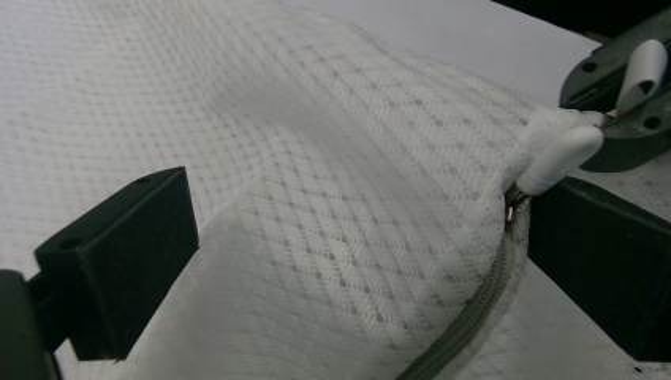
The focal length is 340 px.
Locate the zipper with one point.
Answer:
(475, 301)

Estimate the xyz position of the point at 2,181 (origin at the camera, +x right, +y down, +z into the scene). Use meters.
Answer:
(-0.150, -0.004, 0.154)

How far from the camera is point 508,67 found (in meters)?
0.223

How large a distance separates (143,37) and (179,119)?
72 mm

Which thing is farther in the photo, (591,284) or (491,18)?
(491,18)

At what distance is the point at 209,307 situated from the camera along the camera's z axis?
0.112 m

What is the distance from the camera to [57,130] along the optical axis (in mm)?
171

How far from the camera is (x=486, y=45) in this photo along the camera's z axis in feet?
0.763

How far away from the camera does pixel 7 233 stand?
14.2 cm

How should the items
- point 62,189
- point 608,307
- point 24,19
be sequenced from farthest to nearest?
point 24,19 > point 62,189 > point 608,307

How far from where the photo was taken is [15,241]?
0.141m

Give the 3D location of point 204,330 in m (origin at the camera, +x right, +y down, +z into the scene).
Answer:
(-0.041, 0.043, 0.106)

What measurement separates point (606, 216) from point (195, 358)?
11.1cm

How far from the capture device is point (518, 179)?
0.267ft

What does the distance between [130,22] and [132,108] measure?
0.233 ft

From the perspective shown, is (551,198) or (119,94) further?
(119,94)

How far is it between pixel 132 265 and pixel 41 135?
0.503ft

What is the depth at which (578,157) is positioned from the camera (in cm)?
7.0
